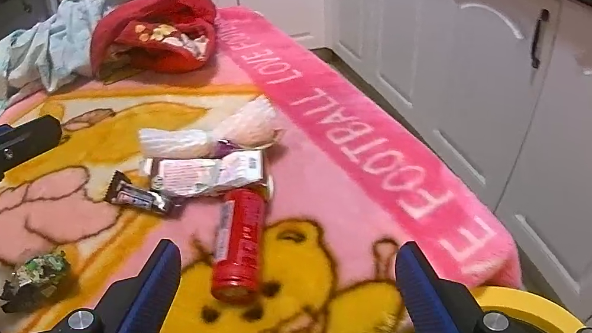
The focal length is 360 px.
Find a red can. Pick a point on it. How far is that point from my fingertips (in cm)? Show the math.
Where the fingertips would meet: pixel (290, 255), depth ≈ 12.9 cm
Red can: pixel (236, 264), depth ≈ 23.6 cm
Ahead = object depth - fingertip depth = 23.6 - 12.9 = 10.7 cm
Right of the fingertips ≈ -3.6 cm
Down from the fingertips ≈ 3.7 cm
Distance = sqrt(ahead^2 + right^2 + down^2) = sqrt(10.7^2 + (-3.6)^2 + 3.7^2) = 11.9 cm
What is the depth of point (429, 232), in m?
0.28
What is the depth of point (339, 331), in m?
0.22
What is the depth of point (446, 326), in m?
0.08
